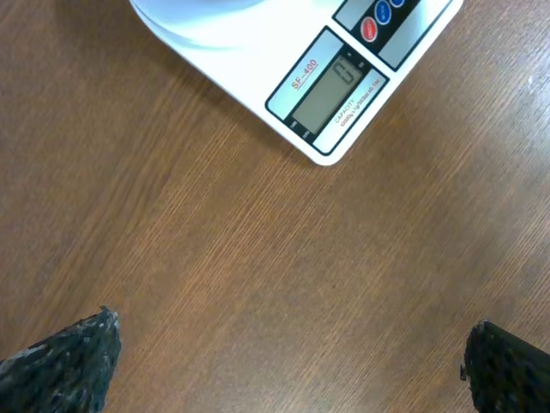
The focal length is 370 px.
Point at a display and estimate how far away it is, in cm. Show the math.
Pixel: (342, 76)
Endpoints: (303, 125), (351, 64)
Apparent size = sqrt((351 - 303)**2 + (125 - 64)**2) = 78 px
Physical size ~ 5.2 cm
Distance = focal length * physical size / apparent size = 370 * 5.2 / 78 = 24.7 cm
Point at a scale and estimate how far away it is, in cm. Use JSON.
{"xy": [312, 59], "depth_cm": 24.6}
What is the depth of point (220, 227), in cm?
27.1
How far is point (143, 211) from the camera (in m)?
0.27
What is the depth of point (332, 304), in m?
0.27
